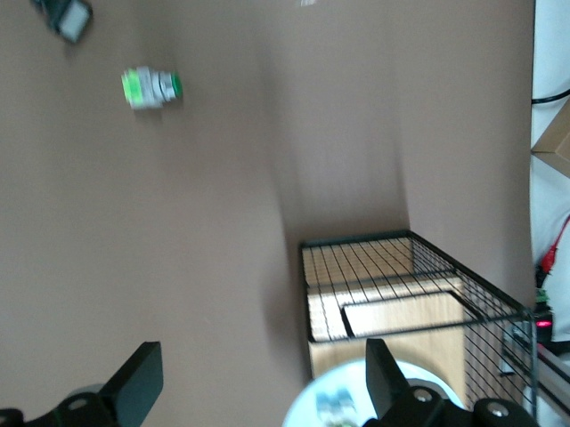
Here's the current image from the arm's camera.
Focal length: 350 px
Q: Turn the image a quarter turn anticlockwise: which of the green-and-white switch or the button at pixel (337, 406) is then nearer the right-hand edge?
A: The button
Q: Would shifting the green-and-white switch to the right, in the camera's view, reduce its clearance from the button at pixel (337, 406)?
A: Yes
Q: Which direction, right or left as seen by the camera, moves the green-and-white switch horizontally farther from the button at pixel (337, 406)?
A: Left
